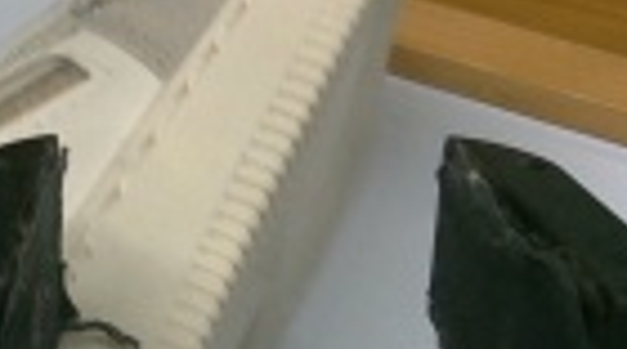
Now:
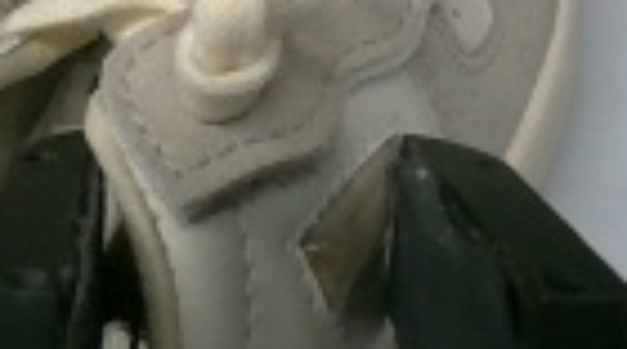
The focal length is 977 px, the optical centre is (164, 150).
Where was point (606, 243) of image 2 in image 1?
out of view
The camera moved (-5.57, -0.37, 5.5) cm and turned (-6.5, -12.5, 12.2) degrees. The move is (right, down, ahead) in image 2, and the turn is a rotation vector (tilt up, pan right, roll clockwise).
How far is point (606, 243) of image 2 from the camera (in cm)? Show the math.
In image 1: out of view, so can't triangulate
Estimated depth ~ 14.0 cm
